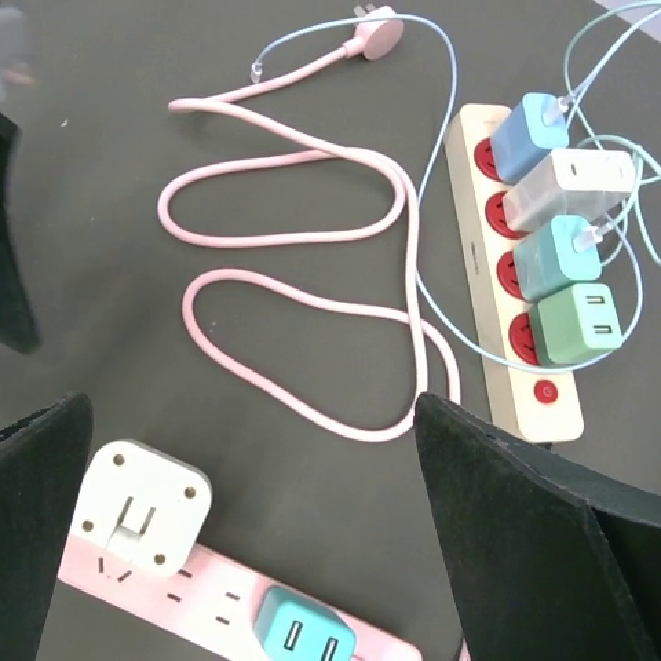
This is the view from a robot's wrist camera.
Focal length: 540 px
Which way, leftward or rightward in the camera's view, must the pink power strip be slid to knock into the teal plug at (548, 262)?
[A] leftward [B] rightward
[B]
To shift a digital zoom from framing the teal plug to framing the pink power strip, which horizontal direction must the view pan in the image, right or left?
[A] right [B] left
[B]
